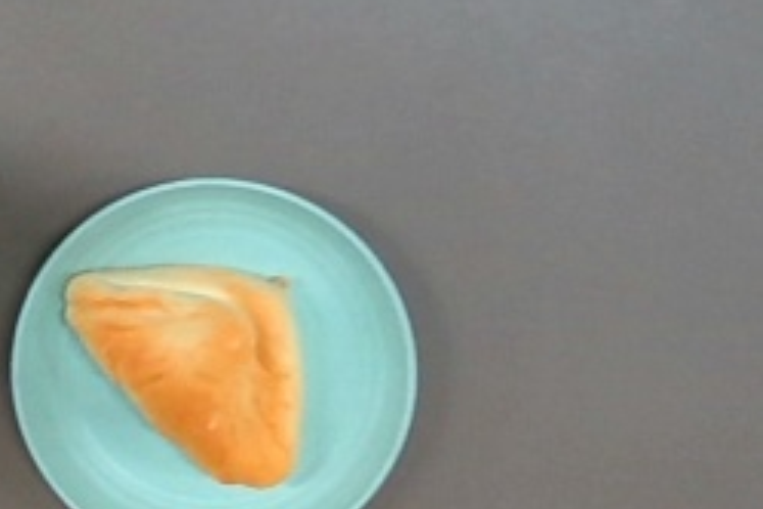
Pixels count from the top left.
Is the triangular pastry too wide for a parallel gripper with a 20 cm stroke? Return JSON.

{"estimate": false}

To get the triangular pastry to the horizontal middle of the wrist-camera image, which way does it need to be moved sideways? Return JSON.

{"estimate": "right"}

